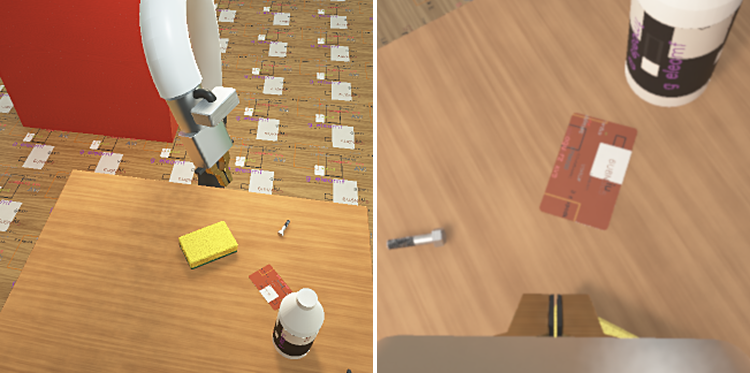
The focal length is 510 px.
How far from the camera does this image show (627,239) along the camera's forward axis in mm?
376

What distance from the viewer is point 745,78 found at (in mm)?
411

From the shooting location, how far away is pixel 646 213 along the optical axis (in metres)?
0.38

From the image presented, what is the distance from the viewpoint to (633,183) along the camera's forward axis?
0.39 m

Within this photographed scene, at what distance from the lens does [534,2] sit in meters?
0.45

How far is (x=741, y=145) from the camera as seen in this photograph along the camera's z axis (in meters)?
0.39

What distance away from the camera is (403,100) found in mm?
425

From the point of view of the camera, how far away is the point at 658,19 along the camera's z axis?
12.27 inches

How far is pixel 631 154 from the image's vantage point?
397 mm
